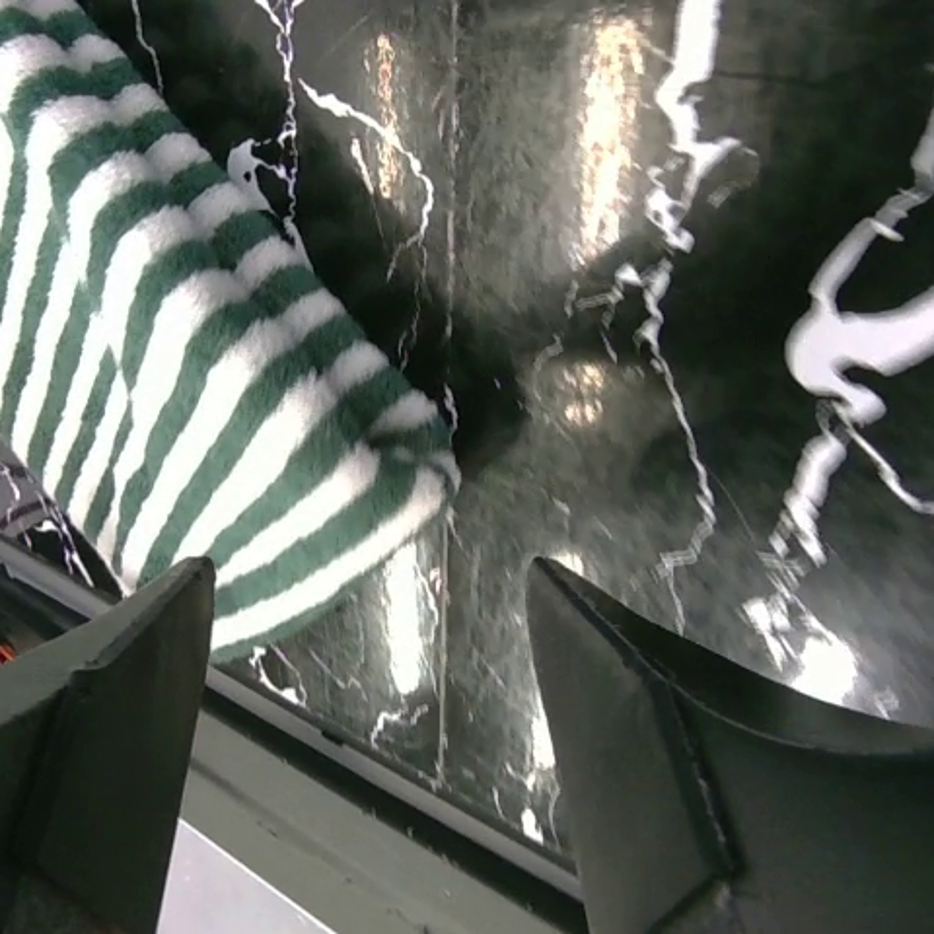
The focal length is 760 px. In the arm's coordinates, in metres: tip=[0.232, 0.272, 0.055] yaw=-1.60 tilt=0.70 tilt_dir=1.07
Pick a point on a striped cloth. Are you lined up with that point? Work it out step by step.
Striped cloth: pixel (55, 144)
Going straight down, the gripper lands at: (447, 506)
Error right in the image ≈ -0.086 m
Error up in the image ≈ 0.071 m
Image right, in the arm's axes = (cos(yaw), sin(yaw)) = (cos(-1.60), sin(-1.60)) = (-0.029, -1.000)
Image up, in the arm's axes = (-sin(yaw), cos(yaw)) = (1.000, -0.029)
Move = error right * image right + error up * image up = -0.086 * (-0.029, -1.000) + 0.071 * (1.000, -0.029) = (0.073, 0.084) m
Target = tip + move = (0.232, 0.272) + (0.073, 0.084) = (0.305, 0.356) m
Length of the move = sqrt(0.073^2 + 0.084^2) = 0.111 m
Lined up (within 0.02 m)? 0.111 >= 0.02, so no
